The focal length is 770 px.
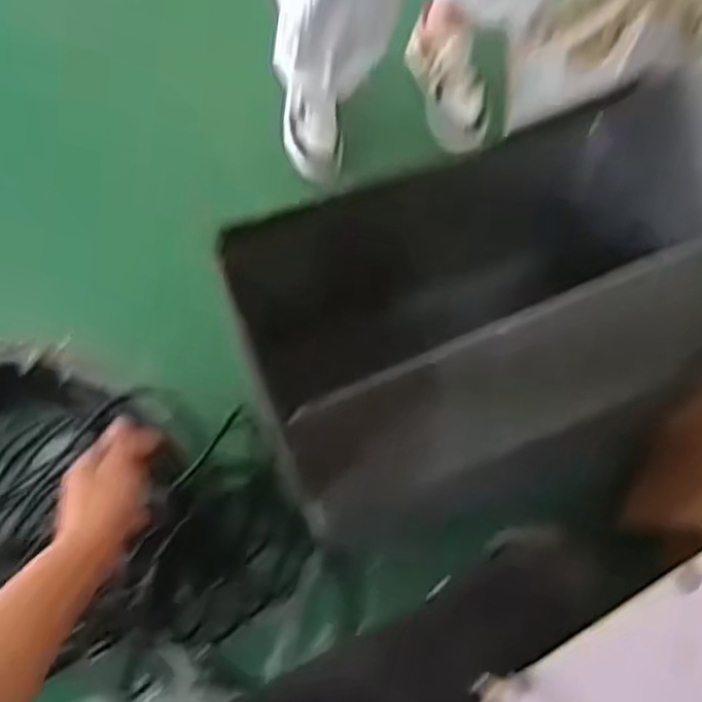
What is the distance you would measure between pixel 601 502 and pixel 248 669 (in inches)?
23.40

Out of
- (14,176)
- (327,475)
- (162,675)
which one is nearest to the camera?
(327,475)

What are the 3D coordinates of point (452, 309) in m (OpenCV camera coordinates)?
(0.158, -0.053, 1.260)

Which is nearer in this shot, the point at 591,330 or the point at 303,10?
the point at 591,330

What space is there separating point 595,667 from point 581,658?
0.010 meters

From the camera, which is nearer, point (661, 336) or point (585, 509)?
point (661, 336)

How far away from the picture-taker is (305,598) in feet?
3.555

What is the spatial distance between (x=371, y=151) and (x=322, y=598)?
0.822 metres

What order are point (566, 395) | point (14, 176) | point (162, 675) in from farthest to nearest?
point (14, 176)
point (162, 675)
point (566, 395)

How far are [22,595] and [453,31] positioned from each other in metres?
1.230

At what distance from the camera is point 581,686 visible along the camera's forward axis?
1.391 ft

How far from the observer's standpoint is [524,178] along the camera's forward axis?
1.174 meters

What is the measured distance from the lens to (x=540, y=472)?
3.973 ft

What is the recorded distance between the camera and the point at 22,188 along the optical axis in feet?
7.245

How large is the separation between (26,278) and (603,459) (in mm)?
1728

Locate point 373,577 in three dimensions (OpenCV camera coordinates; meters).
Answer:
(0.033, 0.359, 1.152)

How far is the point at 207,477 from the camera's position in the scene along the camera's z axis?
1.138 m

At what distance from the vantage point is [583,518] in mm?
1184

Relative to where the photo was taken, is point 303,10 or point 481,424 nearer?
point 481,424

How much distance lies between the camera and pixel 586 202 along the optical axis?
115.0 centimetres

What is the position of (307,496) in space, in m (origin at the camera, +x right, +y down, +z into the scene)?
(-0.048, 0.159, 0.794)

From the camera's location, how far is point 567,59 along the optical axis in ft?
3.861

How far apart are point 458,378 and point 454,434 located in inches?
2.74
